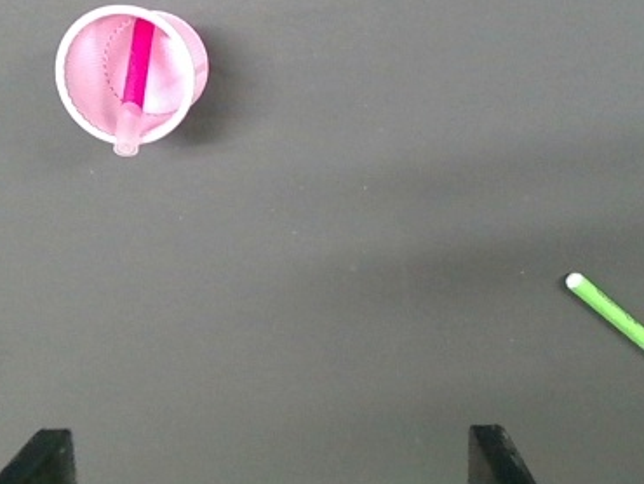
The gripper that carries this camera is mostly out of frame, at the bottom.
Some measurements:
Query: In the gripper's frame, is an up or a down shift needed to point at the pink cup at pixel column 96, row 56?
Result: Up.
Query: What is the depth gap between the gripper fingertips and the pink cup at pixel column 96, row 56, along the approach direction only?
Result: Roughly 13.5 in.
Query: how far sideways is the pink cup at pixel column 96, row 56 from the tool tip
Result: Left by 6.0 in.
